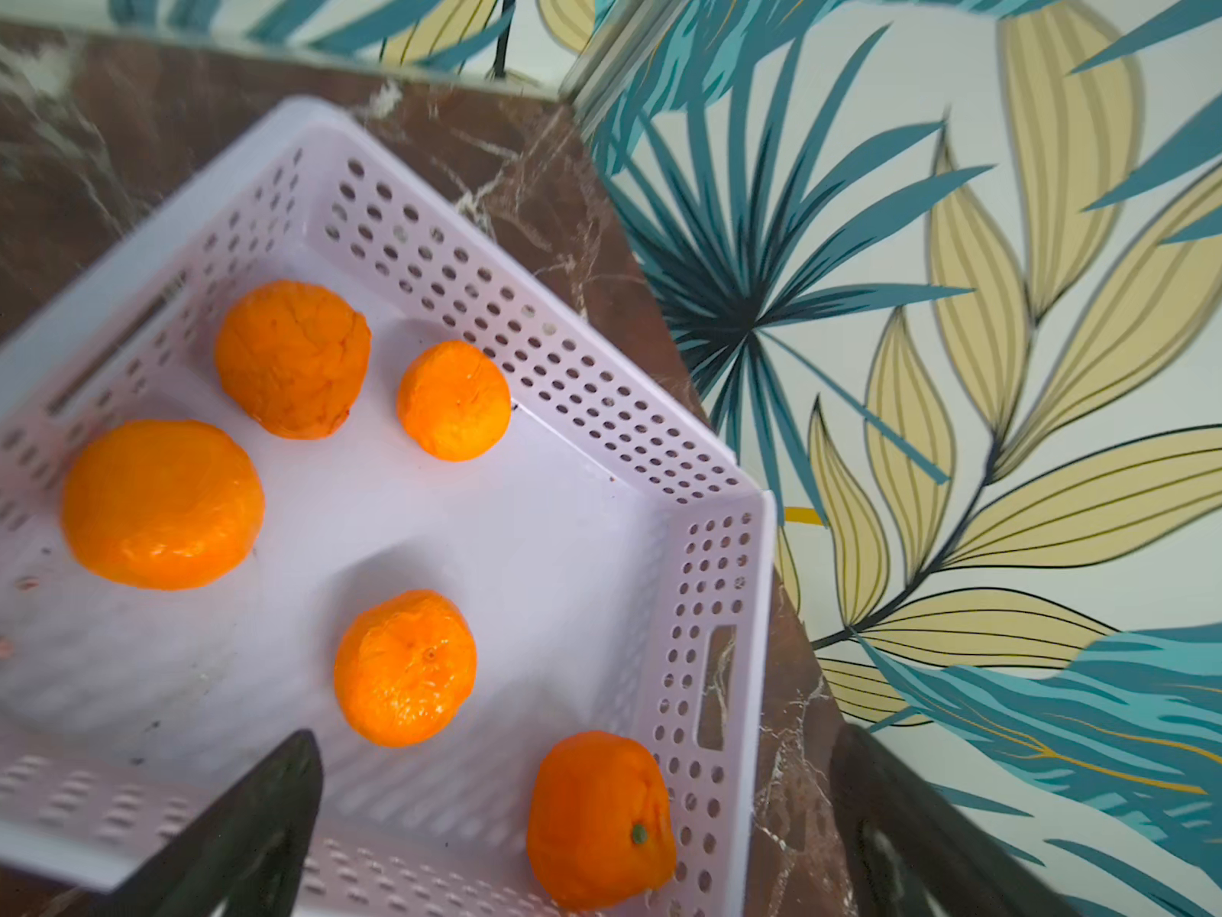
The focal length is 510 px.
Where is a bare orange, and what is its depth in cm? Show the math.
Location: (405, 651)
Endpoints: (376, 607), (435, 733)
Size in pixels = √((435 - 376)² + (733 - 607)²) = 139 px
Physical size ≈ 5.8 cm
Depth = focal length · physical size / size in pixels = 510 · 5.8 / 139 = 21.3 cm
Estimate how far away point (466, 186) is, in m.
0.377
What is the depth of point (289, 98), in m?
0.312
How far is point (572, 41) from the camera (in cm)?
46.5
